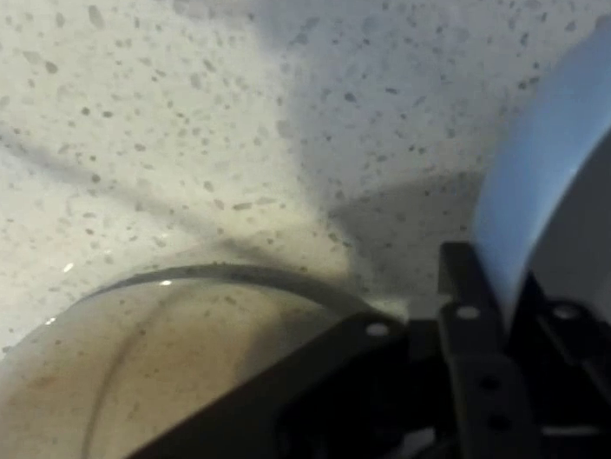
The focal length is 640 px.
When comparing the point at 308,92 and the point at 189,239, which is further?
the point at 189,239

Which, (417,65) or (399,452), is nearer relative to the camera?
(399,452)

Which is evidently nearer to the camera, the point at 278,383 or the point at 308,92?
the point at 278,383

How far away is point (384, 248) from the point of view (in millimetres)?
213

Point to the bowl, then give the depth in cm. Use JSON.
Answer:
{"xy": [546, 140], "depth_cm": 13.3}

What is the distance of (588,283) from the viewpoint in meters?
0.192

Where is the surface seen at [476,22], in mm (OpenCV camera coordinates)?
(49, -59, 177)

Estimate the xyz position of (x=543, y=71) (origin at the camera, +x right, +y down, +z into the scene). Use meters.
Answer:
(0.071, -0.047, 0.184)

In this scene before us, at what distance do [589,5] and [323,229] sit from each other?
4.11 inches

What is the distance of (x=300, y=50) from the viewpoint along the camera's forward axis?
0.594 ft

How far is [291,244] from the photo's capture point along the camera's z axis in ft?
0.693

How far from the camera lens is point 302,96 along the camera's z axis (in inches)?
7.38

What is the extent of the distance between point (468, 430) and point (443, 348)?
0.094 feet

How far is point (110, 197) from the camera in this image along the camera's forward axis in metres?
0.202

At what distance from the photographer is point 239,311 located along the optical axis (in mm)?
197

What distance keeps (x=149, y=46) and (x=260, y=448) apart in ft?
0.412

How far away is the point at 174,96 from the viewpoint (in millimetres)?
187

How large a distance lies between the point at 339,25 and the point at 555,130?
74 mm
